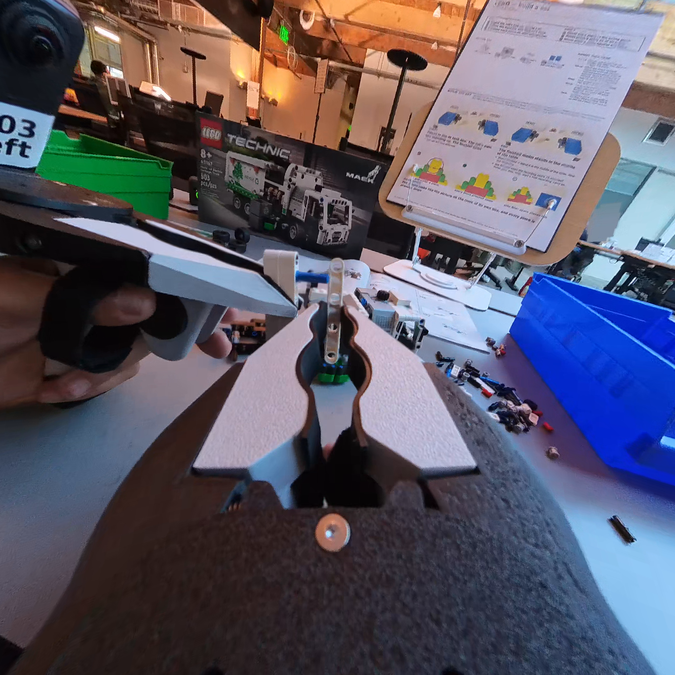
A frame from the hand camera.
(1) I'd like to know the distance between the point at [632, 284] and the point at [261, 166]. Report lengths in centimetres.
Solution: 621.6
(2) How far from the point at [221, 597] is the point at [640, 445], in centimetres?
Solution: 32.9
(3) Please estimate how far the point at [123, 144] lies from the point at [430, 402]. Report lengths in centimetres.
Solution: 412.4
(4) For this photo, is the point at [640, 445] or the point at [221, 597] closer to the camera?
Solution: point at [221, 597]
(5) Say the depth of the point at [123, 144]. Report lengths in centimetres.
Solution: 291.5
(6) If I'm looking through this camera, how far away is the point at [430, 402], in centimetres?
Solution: 8.0
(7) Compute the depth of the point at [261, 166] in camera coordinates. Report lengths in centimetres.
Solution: 54.1
